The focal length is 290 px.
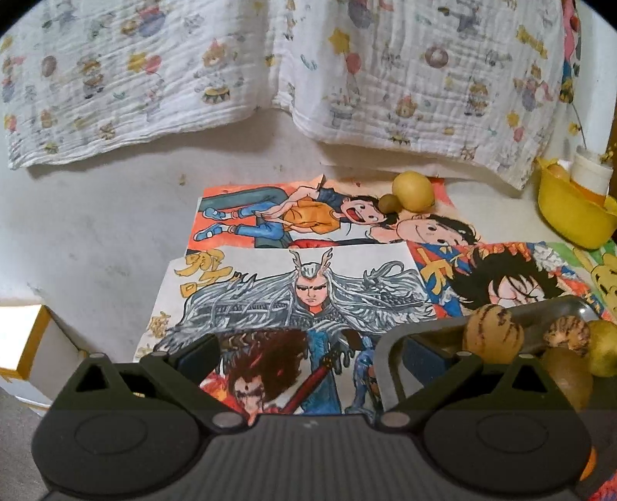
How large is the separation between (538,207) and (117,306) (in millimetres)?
929

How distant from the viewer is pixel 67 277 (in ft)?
1.553

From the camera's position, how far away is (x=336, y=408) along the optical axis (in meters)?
0.173

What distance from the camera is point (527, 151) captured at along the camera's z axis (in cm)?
35.5

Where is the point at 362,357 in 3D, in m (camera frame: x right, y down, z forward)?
(0.039, 0.068, 0.205)

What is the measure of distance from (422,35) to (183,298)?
412 mm

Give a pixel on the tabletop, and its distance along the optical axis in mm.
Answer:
(96,231), 415 mm

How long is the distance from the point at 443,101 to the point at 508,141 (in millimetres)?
141

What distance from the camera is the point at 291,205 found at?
0.375 meters

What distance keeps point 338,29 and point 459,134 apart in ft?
0.769

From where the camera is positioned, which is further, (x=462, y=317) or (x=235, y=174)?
(x=235, y=174)

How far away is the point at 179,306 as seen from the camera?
0.734ft

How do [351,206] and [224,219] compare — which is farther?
[351,206]

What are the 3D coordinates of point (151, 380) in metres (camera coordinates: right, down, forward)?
(-0.049, 0.035, 0.073)

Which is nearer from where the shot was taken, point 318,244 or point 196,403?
point 196,403

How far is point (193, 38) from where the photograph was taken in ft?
0.782

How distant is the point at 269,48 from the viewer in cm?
26.9

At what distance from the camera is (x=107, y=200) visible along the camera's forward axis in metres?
0.383
